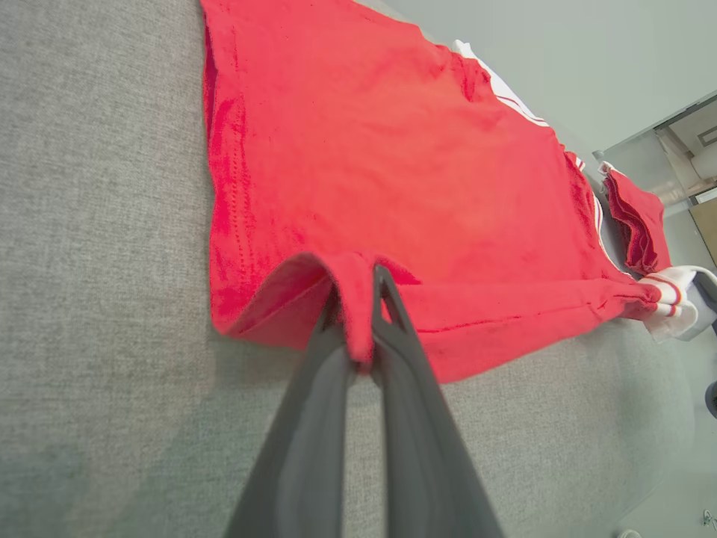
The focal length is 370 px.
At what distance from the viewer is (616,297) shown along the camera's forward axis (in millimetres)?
258

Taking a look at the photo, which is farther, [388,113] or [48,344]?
[388,113]

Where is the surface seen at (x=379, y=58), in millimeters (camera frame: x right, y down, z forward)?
(15, -145, 245)

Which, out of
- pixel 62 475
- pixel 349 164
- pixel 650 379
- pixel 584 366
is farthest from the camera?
pixel 650 379

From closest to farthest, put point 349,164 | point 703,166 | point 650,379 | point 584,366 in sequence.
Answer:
point 349,164 → point 584,366 → point 650,379 → point 703,166

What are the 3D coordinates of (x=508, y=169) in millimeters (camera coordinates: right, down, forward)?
(127, -83, 306)

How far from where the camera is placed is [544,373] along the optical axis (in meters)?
0.250

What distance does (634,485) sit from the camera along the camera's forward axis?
29.2 centimetres

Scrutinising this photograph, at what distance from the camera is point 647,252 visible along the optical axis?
0.384 metres

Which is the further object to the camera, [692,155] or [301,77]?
[692,155]

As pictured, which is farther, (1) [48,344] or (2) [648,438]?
(2) [648,438]

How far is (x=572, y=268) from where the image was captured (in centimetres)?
31.3

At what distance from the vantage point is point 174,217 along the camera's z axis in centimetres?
13.5

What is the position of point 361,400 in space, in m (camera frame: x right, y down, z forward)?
(0.001, 0.058, 0.160)

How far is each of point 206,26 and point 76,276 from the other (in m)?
0.132

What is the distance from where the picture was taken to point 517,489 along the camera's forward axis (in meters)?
0.207

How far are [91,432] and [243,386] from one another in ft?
0.155

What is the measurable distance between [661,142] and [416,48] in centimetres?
393.5

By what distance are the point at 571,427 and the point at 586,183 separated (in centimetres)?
25.4

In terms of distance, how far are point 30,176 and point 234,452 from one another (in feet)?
0.374

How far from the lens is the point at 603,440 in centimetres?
27.6

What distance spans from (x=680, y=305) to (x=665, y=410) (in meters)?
0.172

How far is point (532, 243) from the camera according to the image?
288mm
